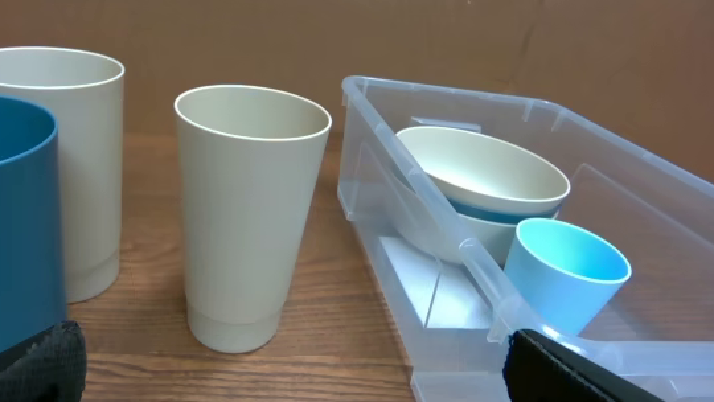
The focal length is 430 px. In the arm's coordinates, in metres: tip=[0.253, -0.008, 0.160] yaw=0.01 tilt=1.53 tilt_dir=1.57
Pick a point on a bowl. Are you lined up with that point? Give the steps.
Bowl: pixel (480, 165)
Where the gripper would land if it went straight down: below the picture
Gap right in the picture: about 0.227 m
Gap up in the picture: about 0.374 m
Picture right, in the arm's axes = (cos(yaw), sin(yaw)) = (cos(0.01), sin(0.01)) = (1.000, 0.010)
Picture up, in the arm's axes = (-sin(yaw), cos(yaw)) = (-0.010, 1.000)
Move = gap right * picture right + gap up * picture up = 0.227 * (1.000, 0.010) + 0.374 * (-0.010, 1.000) = (0.223, 0.376) m
Goal = tip + move = (0.253, -0.008) + (0.223, 0.376) = (0.476, 0.368) m
Distance to move = sqrt(0.223^2 + 0.376^2) = 0.437 m
Lined up (within 0.02 m)? 0.437 >= 0.02, so no
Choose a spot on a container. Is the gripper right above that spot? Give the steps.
Container: pixel (648, 205)
Where the gripper would land if it went straight down: below the picture
Gap right in the picture: about 0.337 m
Gap up in the picture: about 0.268 m
Picture right, in the arm's axes = (cos(yaw), sin(yaw)) = (cos(0.01), sin(0.01)) = (1.000, 0.010)
Picture up, in the arm's axes = (-sin(yaw), cos(yaw)) = (-0.010, 1.000)
Move = gap right * picture right + gap up * picture up = 0.337 * (1.000, 0.010) + 0.268 * (-0.010, 1.000) = (0.334, 0.271) m
Goal = tip + move = (0.253, -0.008) + (0.334, 0.271) = (0.587, 0.263) m
Distance to move = sqrt(0.334^2 + 0.271^2) = 0.430 m
Lined up (within 0.02 m)? 0.430 >= 0.02, so no
